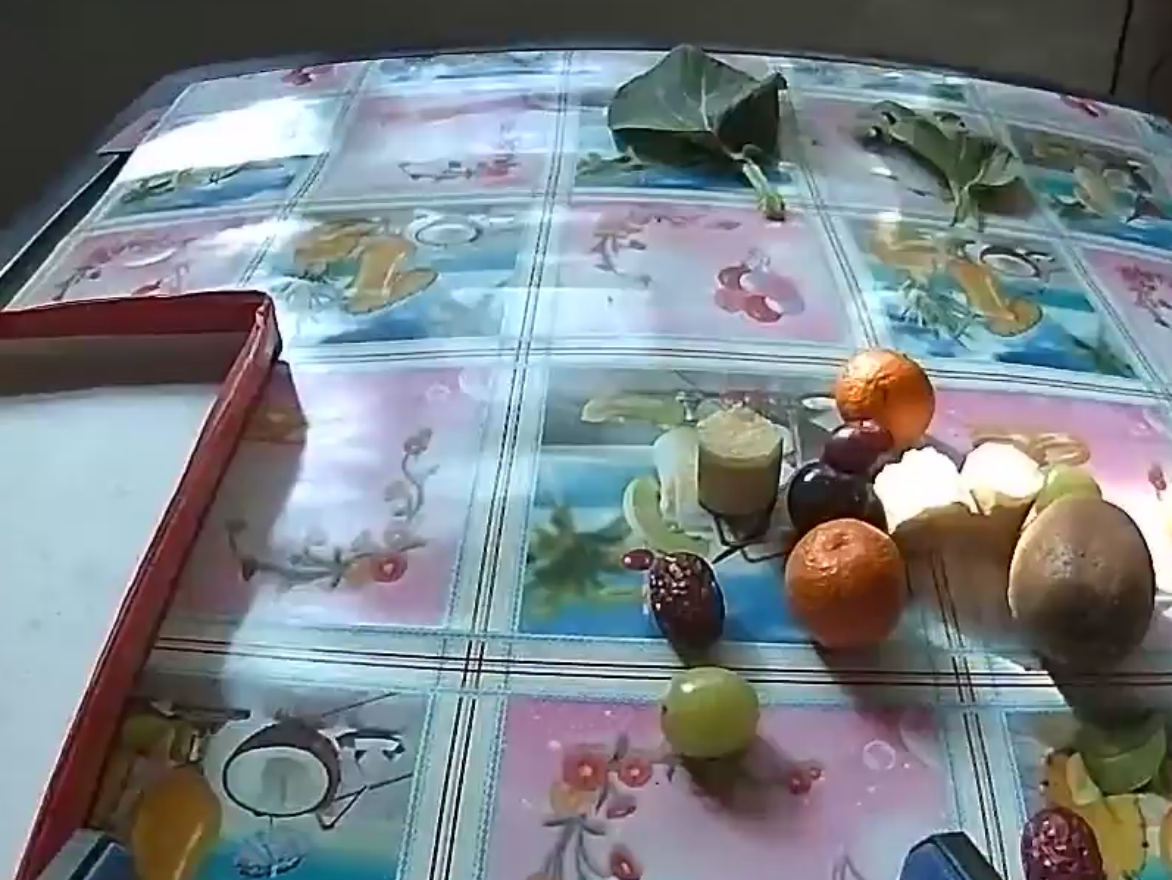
the green grape at (706, 707) depth: 22.4 cm.
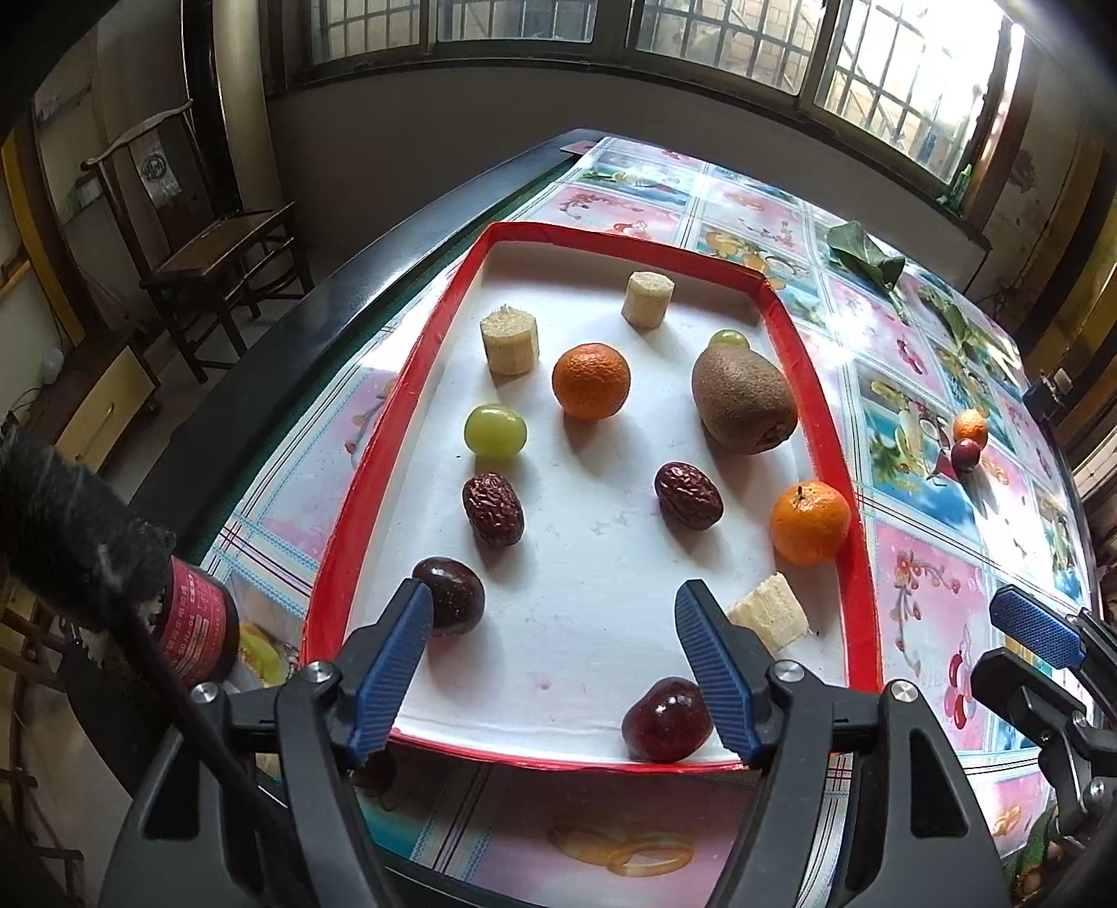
the green grape at (494, 430) depth: 17.1 cm.
